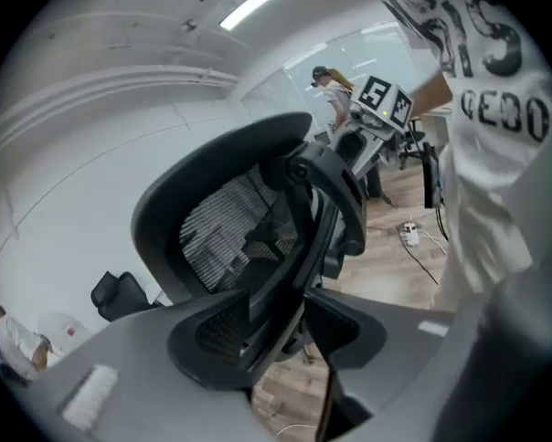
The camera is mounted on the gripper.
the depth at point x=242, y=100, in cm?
234.8
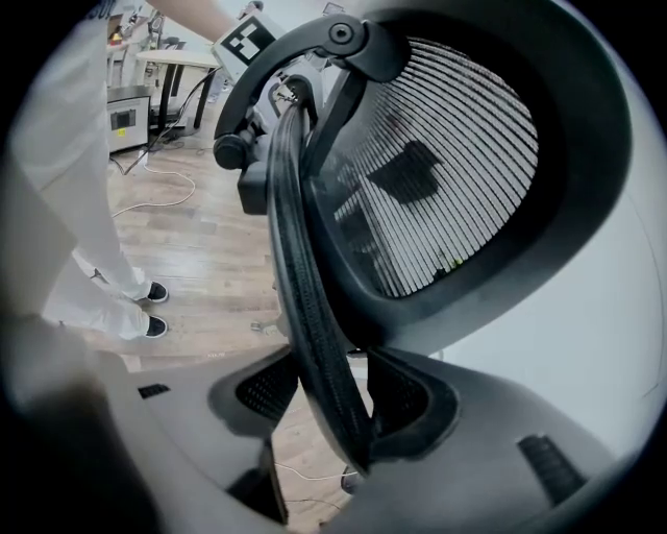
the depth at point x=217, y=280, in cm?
74.4
